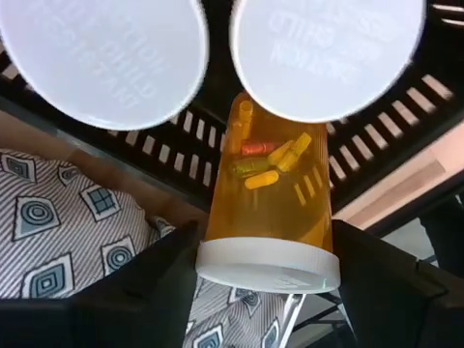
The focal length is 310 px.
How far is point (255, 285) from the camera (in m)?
0.101
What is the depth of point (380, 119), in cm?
12.6
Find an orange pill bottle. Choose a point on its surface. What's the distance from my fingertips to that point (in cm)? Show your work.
Where the fingertips would meet: pixel (266, 231), depth ≈ 11.0 cm
Orange pill bottle: pixel (271, 188), depth ≈ 8.9 cm
Forward = object depth - fingertip depth = 8.9 - 11.0 = -2.1 cm
Right of the fingertips ≈ -0.1 cm
Down from the fingertips ≈ -1.6 cm
Distance = √(forward² + right² + down²) = √((-2.1)² + (-0.1)² + (-1.6)²) = 2.6 cm
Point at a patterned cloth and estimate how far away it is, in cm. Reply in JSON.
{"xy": [13, 232], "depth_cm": 11.1}
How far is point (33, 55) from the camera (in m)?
0.067
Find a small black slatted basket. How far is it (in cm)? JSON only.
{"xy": [428, 87], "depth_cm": 11.1}
